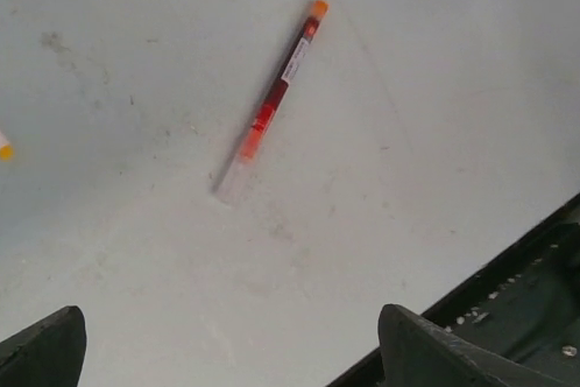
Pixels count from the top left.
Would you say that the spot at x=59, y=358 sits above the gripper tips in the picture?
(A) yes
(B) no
(B) no
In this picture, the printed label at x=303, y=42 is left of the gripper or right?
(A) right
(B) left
(A) right
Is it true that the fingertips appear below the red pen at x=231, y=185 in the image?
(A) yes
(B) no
(A) yes
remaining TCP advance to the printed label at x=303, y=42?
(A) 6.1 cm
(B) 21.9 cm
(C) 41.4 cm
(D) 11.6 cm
(B) 21.9 cm
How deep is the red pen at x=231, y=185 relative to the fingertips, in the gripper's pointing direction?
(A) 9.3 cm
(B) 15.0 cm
(B) 15.0 cm
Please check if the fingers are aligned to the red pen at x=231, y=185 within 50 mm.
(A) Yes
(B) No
(B) No
